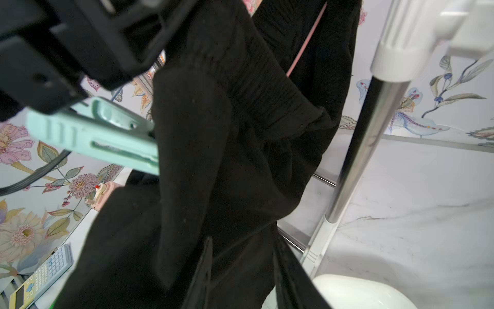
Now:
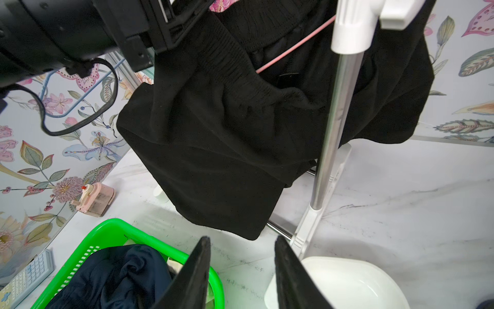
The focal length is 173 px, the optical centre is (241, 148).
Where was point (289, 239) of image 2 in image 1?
[302, 251]
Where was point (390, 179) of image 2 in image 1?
[414, 190]
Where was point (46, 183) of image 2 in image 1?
[63, 180]
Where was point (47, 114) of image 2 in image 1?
hidden
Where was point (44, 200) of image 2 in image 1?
[62, 196]
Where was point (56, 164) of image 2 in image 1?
[71, 162]
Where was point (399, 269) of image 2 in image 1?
[421, 290]
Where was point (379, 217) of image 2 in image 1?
[400, 232]
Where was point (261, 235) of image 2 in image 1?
hidden
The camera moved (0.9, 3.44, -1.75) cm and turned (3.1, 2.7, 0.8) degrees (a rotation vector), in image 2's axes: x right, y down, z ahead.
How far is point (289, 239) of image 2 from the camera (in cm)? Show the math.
Match in image 1: (302, 251)
Lens distortion: small, but non-square pixels can throw off triangulation
Estimated depth ≈ 36.3 cm
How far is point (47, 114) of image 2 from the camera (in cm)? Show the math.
Match in image 1: hidden, so can't triangulate
Estimated depth ≈ 56.1 cm
